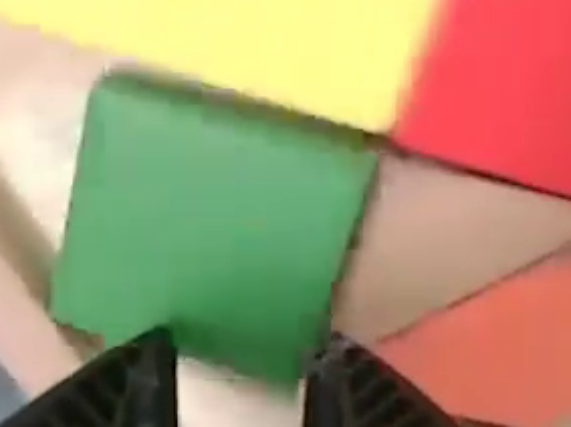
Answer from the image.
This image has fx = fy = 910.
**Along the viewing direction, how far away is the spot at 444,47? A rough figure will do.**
111 millimetres

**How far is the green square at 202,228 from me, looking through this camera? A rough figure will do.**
117 millimetres

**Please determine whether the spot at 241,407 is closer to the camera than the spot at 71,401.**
no

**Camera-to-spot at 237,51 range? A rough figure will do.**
109 millimetres

